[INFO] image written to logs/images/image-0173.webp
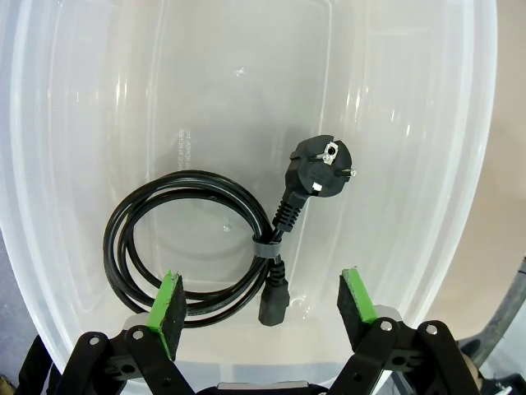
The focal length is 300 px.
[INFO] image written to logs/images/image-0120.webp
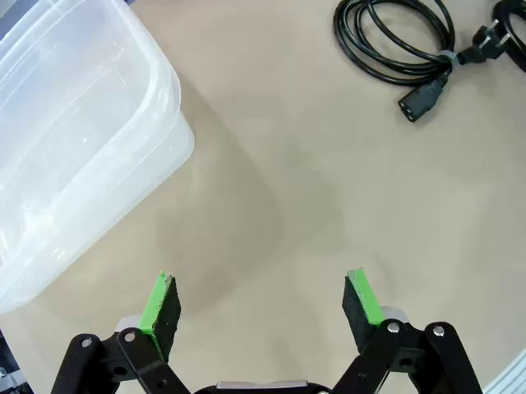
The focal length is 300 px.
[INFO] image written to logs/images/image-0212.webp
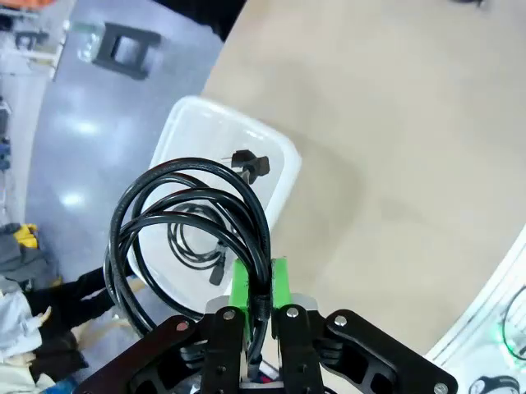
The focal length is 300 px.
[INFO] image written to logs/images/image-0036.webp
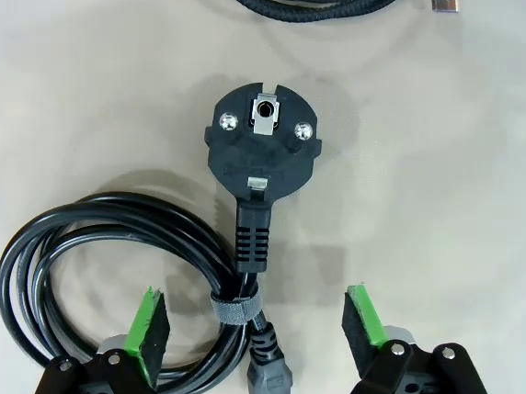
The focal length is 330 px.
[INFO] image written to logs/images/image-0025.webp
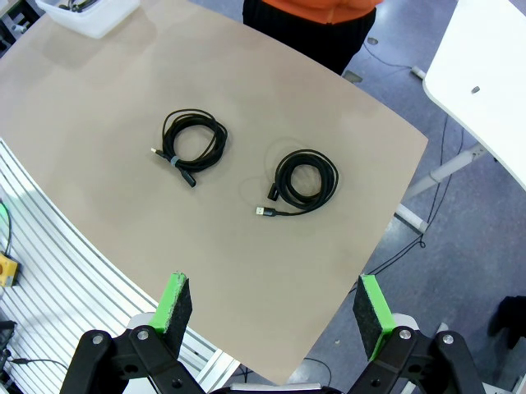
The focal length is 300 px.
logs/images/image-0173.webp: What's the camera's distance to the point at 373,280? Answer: 28.2 centimeters.
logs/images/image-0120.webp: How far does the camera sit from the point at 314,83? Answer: Close to 25.4 centimeters.
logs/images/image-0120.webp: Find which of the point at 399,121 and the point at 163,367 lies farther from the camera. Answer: Probably the point at 399,121.
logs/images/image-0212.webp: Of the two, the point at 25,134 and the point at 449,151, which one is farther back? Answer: That's the point at 25,134.
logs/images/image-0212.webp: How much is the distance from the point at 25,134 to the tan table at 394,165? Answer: About 375.1 centimeters, straight-line.
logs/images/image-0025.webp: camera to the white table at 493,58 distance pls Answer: The white table at 493,58 sits about 71.5 centimeters away.
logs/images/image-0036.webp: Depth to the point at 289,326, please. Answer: Somewhere near 16.0 centimeters.
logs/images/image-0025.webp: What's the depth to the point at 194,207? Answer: It's 53.0 centimeters away.
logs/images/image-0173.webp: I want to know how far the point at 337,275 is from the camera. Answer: Depth: 27.2 centimeters.
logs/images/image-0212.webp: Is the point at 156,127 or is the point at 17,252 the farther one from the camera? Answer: The point at 17,252 is farther.
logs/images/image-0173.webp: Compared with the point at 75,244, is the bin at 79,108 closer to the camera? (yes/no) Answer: yes
